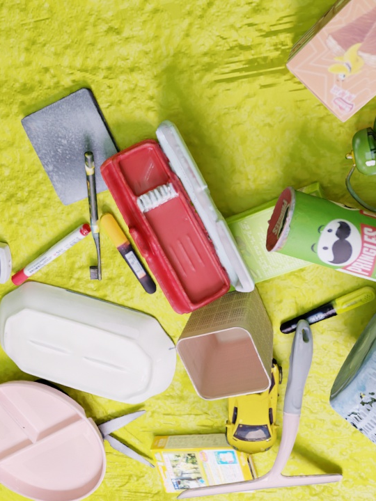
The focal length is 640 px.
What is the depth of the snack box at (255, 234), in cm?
73.9
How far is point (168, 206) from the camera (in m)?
0.65
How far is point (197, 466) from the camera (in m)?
0.91
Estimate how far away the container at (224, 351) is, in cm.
76.4
